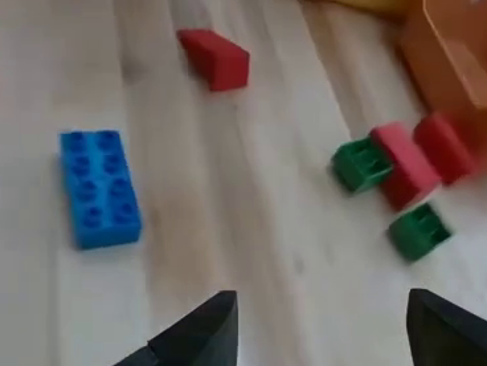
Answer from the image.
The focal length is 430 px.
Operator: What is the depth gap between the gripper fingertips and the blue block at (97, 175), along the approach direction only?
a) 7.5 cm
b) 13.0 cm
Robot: b
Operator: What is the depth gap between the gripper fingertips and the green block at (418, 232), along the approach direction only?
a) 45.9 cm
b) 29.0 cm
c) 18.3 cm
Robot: c
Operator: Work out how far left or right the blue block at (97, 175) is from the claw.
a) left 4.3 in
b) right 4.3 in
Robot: a
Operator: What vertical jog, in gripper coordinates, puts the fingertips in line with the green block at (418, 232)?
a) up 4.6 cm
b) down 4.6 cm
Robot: b
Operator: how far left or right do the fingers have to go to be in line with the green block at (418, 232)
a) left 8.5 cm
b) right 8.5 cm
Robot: b
